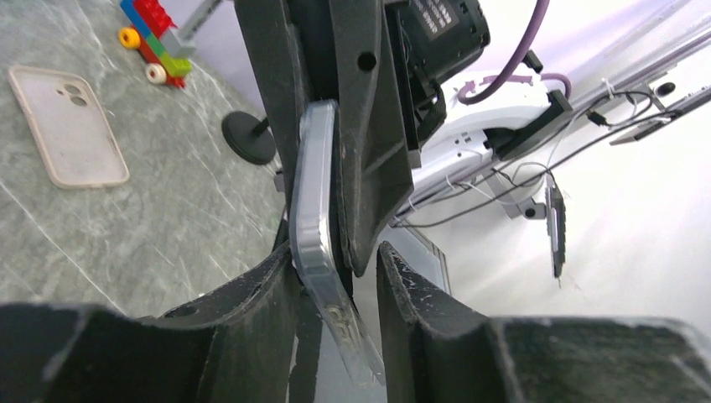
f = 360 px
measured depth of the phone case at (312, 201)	0.10 m.
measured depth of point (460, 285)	1.44 m.
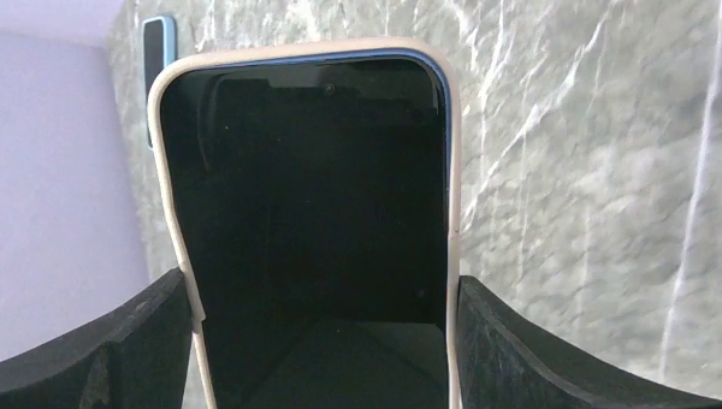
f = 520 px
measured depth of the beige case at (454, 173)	0.13 m.
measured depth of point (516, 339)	0.10 m.
